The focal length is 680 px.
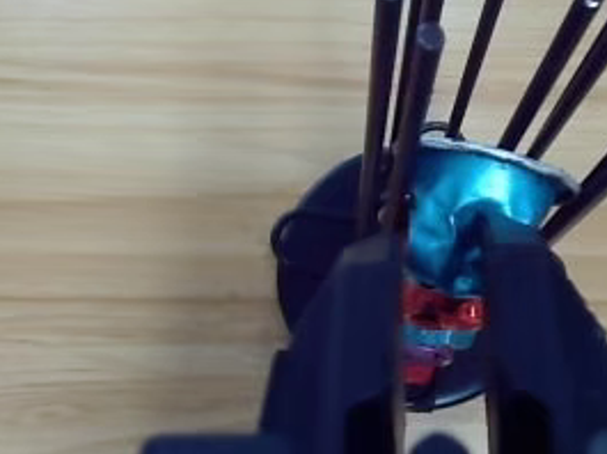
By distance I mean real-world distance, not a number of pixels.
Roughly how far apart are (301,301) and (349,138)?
7.6 cm

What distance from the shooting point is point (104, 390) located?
27.0 centimetres

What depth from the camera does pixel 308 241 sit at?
27.4 centimetres

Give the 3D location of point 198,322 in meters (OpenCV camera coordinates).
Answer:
(-0.040, 0.037, 0.277)

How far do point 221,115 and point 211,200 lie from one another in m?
0.038

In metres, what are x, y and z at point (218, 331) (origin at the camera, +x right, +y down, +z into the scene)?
(-0.033, 0.041, 0.275)

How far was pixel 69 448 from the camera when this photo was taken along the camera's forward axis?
26.4 cm

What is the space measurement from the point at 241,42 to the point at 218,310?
4.71 inches

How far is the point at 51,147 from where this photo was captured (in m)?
0.302

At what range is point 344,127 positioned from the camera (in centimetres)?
30.0

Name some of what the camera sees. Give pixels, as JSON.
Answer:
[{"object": "capsule stand", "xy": [440, 267]}]

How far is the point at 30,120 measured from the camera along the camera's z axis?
0.306 meters

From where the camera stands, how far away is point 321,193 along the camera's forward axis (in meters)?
0.282

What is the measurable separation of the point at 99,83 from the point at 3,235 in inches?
2.87

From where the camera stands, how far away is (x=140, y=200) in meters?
0.294
